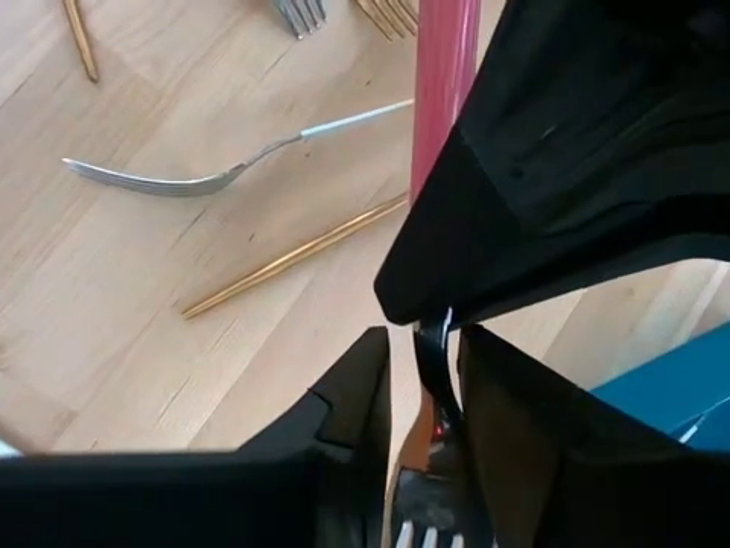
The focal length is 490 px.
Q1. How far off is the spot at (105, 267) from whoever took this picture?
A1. Seen from the camera, the spot at (105, 267) lies at a depth of 20.8 centimeters.

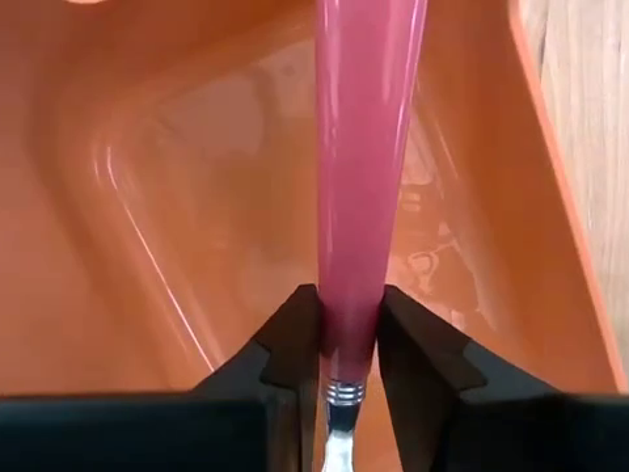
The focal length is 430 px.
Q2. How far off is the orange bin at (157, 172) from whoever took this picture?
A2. Seen from the camera, the orange bin at (157, 172) lies at a depth of 15.7 centimeters.

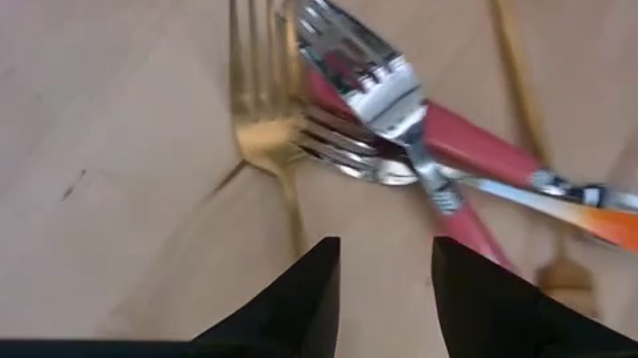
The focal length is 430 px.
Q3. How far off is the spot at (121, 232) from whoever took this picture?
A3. Seen from the camera, the spot at (121, 232) lies at a depth of 14.5 centimeters.

